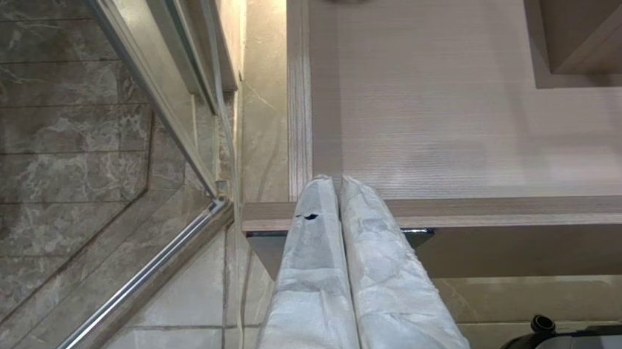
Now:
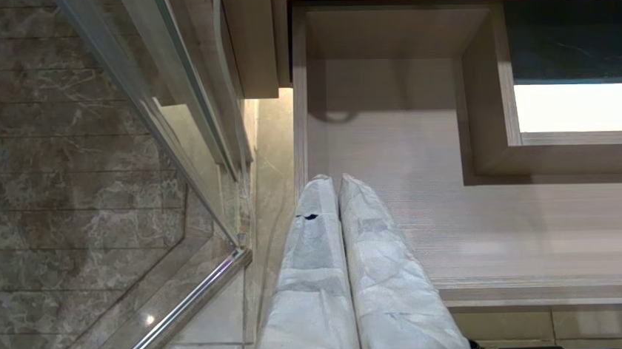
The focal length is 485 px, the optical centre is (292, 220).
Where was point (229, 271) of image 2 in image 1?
[205, 230]
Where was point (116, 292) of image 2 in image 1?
[57, 259]
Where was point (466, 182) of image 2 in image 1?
[539, 83]
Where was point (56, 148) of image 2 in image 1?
out of view
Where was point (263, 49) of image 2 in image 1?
out of view
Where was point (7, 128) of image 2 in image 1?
out of view
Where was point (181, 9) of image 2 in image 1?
out of view
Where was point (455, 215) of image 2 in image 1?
[524, 130]
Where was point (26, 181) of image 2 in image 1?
out of view
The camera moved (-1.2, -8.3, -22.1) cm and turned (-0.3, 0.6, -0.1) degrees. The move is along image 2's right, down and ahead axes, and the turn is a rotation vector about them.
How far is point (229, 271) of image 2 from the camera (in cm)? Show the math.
In image 1: (205, 230)
Lens distortion: small
Without the rotation = (205, 230) rotated by (0.3, -0.6, 0.1) degrees = (200, 227)
Shift in y = 227 - 271 = -44 px
Pixels from centre = 227 - 220 = 7 px
Depth = (focal length * move down - pixels from centre * move ahead) / shift = (485 * (-8.3) - 7 * (-22.1)) / (-44) = (-4025.5 - (-154.7)) / (-44) = -3870.8 / (-44) = 88.0 cm
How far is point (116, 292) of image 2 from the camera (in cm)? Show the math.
In image 1: (57, 259)
Lens distortion: small
Without the rotation = (57, 259) rotated by (0.3, -0.6, 0.1) degrees = (51, 256)
Shift in x = 51 - 116 = -65 px
Pixels from centre = 51 - 292 = -241 px
Depth = (focal length * move right - pixels from centre * move ahead) / shift = (485 * (-1.2) - (-241) * (-22.1)) / (-65) = (-582 - 5326.1) / (-65) = -5908.1 / (-65) = 90.9 cm
